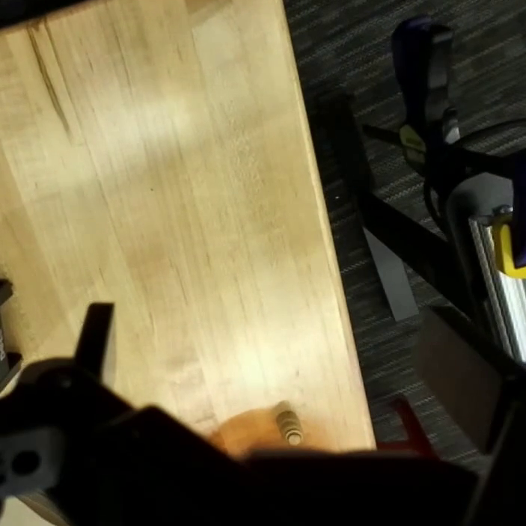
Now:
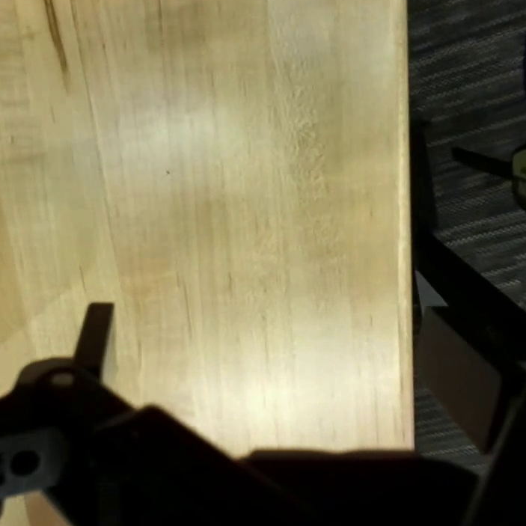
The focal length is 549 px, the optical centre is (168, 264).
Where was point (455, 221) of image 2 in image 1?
[390, 179]
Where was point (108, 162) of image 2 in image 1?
[108, 189]
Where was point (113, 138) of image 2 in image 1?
[109, 172]
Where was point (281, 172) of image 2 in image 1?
[230, 177]
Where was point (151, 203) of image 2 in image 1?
[143, 213]
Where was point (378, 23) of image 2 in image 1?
[276, 68]
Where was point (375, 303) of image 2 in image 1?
[310, 255]
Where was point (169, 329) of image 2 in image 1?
[170, 301]
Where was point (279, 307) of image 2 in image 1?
[245, 271]
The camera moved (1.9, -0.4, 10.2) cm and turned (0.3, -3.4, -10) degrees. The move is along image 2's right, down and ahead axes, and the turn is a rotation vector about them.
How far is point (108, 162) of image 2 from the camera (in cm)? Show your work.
Same point in image 1: (108, 189)
Lens distortion: small
Corrected for the turn = (108, 189) rotated by (-0.3, 3.4, 10) degrees = (154, 186)
Parallax in x = 154 - 108 = 46 px
Pixels from centre = 154 - 168 = -14 px
Depth = (focal length * move right - pixels from centre * move ahead) / parallax = (549 * 1.9 - (-14) * 10.2) / 46 = (1043.1 - (-142.8)) / 46 = 1185.9 / 46 = 25.8 cm
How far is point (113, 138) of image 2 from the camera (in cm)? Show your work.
Same point in image 1: (109, 172)
Lens distortion: small
Corrected for the turn = (109, 172) rotated by (-0.3, 3.4, 10) degrees = (158, 169)
Parallax in x = 158 - 113 = 45 px
Pixels from centre = 158 - 168 = -10 px
Depth = (focal length * move right - pixels from centre * move ahead) / parallax = (549 * 1.9 - (-10) * 10.2) / 45 = (1043.1 - (-102)) / 45 = 1145.1 / 45 = 25.4 cm
